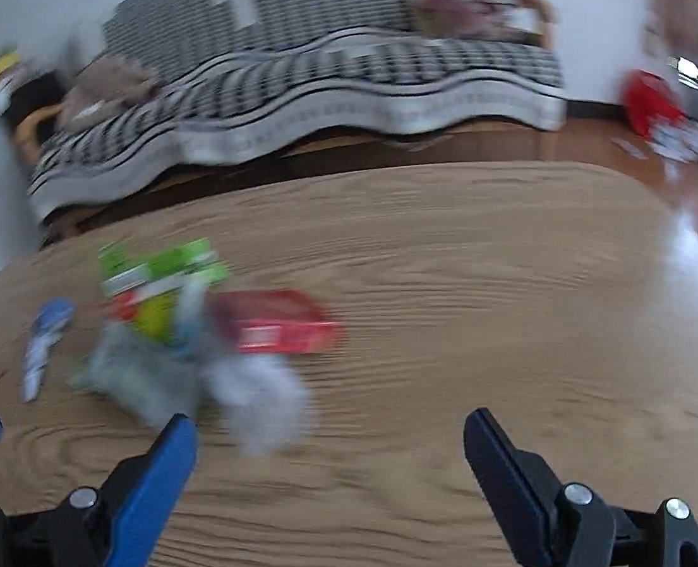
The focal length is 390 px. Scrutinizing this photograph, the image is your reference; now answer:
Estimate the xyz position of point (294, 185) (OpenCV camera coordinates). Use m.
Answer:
(-0.069, -0.128, 0.490)

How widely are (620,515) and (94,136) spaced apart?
4.200 ft

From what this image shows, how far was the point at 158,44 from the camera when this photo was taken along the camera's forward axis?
114.4cm

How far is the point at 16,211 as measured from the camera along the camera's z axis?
1.24m

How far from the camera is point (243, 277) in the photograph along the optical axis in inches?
14.66

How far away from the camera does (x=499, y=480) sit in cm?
8.3

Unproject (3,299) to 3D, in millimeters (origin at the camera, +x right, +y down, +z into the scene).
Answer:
(-567, 11, 449)

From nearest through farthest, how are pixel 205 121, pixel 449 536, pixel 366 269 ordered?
pixel 449 536, pixel 366 269, pixel 205 121

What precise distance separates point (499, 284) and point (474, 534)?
20.7 centimetres

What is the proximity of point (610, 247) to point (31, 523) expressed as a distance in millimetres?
450

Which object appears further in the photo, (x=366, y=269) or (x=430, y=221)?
(x=430, y=221)

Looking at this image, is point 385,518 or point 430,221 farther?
point 430,221

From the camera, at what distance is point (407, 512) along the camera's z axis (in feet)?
0.65

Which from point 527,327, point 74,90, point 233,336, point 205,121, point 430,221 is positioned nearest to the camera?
point 233,336

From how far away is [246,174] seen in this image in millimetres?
991

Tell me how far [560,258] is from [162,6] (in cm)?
157.3

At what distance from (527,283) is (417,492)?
0.661 feet

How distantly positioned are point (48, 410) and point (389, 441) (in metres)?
0.33

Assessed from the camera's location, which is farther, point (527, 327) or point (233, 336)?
point (527, 327)

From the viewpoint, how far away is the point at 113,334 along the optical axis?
263 millimetres

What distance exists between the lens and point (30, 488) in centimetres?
22.2

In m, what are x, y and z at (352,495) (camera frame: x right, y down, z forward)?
(0.003, 0.128, 0.211)

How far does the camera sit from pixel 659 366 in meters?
0.23
